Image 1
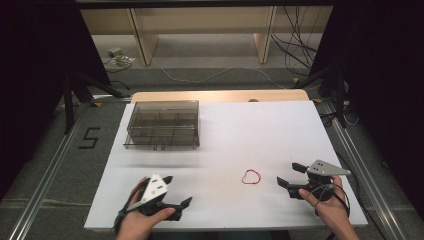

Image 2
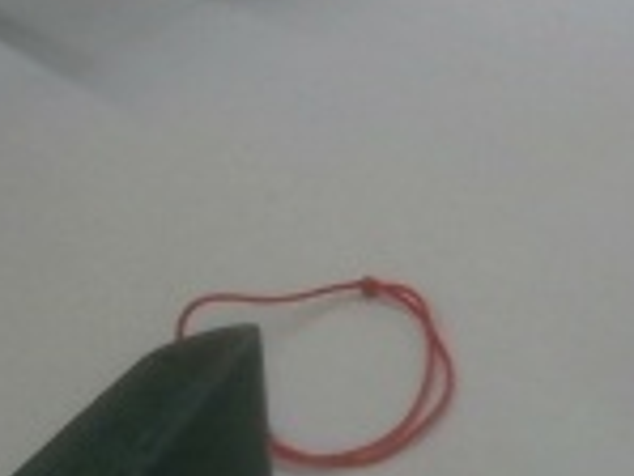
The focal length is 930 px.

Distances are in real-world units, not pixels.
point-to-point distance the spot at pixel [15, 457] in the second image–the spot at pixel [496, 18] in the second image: 20 centimetres.
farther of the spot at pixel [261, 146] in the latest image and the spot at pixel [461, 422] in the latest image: The spot at pixel [261, 146] in the latest image.
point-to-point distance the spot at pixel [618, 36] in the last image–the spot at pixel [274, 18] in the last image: 12 centimetres.
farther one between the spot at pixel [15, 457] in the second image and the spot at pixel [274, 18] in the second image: The spot at pixel [274, 18] in the second image.
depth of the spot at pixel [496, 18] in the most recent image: 31 centimetres.
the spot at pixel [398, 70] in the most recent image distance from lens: 30 centimetres.
